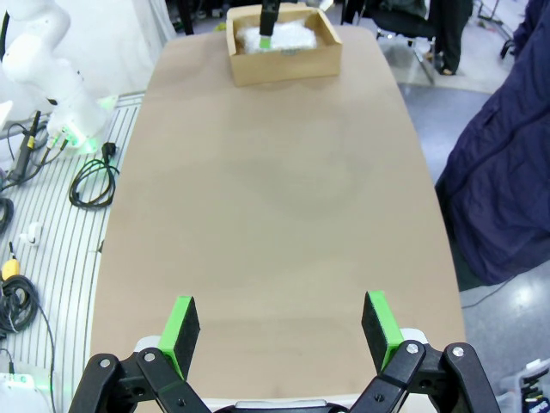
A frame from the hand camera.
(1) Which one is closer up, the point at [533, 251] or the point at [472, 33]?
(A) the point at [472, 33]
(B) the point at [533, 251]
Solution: B
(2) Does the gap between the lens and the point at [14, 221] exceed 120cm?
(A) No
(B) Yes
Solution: A
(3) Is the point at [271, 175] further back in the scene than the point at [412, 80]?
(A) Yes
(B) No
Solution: B
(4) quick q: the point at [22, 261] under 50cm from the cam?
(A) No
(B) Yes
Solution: A
